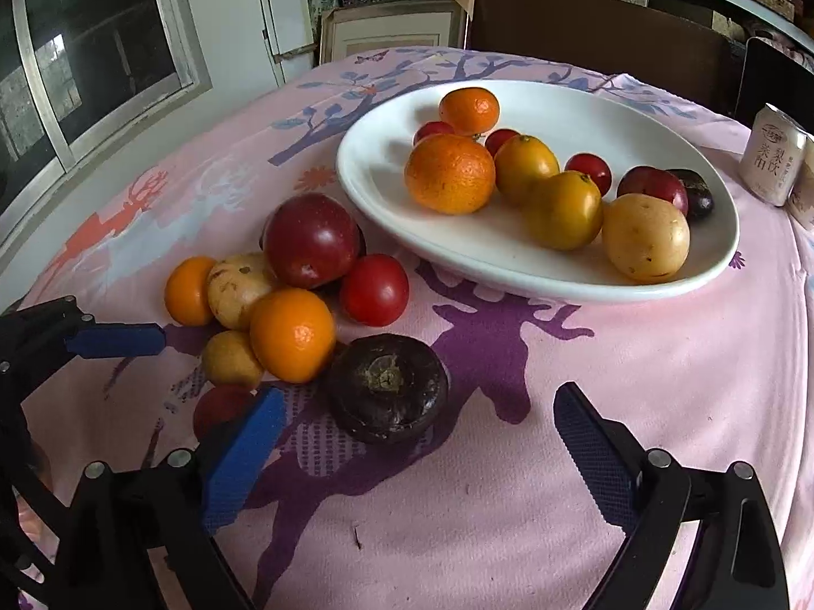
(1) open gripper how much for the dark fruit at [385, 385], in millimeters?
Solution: approx. 40 mm
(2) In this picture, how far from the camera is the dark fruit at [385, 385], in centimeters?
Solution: approx. 11.3 cm
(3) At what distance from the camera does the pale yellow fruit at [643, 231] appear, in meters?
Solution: approx. 0.122 m
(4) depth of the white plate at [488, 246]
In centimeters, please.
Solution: approx. 16.4 cm
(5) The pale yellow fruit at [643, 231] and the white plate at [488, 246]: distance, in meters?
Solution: approx. 0.074 m
